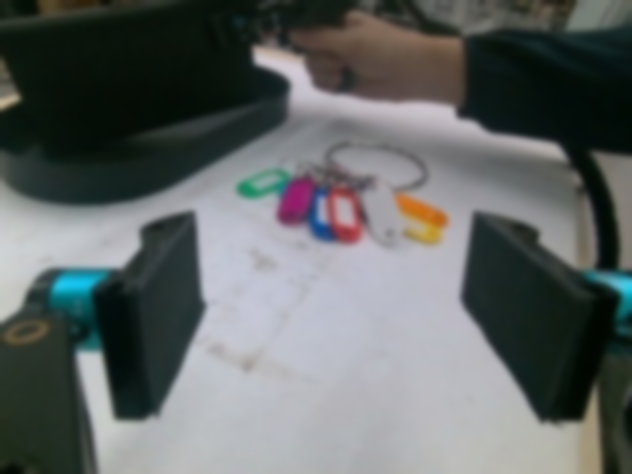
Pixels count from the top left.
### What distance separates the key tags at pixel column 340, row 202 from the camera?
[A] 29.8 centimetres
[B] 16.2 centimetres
[A] 29.8 centimetres

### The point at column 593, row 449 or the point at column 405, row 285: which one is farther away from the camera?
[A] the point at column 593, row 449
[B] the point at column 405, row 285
[B] the point at column 405, row 285

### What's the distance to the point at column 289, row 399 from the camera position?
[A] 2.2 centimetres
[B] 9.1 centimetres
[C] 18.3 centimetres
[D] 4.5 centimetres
[C] 18.3 centimetres

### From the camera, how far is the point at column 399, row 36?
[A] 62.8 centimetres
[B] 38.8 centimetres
[B] 38.8 centimetres

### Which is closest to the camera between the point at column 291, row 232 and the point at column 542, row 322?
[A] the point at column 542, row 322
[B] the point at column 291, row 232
[A] the point at column 542, row 322

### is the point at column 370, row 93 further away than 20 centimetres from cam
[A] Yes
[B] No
[A] Yes

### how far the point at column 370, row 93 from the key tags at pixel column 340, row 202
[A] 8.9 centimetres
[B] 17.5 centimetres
[B] 17.5 centimetres

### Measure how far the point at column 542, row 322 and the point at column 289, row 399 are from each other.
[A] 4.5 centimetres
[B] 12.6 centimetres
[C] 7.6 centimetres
[B] 12.6 centimetres

